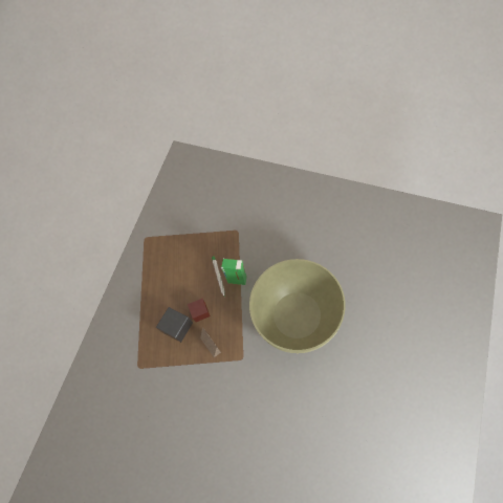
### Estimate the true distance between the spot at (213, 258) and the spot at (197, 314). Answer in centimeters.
13.1

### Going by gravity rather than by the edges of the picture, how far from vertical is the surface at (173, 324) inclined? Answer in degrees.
90

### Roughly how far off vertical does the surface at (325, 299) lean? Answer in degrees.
41

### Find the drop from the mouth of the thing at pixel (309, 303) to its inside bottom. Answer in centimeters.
8.1

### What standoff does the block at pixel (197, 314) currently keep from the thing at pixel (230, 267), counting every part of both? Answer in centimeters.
6.0

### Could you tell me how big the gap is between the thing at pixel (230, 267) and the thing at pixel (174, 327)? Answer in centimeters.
10.5

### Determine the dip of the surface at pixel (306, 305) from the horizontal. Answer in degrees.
0

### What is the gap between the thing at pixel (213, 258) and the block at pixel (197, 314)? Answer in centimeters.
3.8

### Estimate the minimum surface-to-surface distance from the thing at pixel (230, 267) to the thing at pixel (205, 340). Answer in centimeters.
10.9

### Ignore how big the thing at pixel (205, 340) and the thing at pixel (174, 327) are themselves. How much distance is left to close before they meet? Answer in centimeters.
2.9

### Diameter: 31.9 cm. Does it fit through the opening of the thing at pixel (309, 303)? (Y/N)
N

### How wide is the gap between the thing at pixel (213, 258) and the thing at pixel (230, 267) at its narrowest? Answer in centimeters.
1.0

